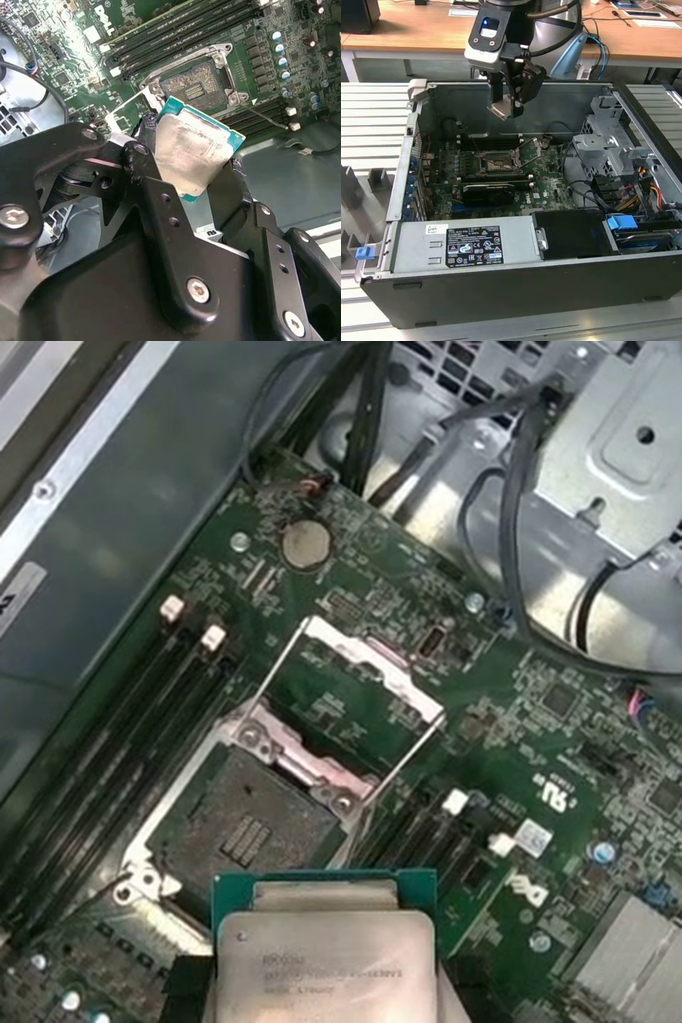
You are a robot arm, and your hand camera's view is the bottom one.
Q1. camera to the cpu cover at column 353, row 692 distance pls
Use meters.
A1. 0.329

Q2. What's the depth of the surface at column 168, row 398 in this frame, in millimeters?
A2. 207

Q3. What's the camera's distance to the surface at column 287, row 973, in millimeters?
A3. 154

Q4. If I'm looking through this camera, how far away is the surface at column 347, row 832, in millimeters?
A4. 323

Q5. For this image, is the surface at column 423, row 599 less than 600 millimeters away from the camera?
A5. Yes

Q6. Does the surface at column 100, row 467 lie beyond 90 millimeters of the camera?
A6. Yes

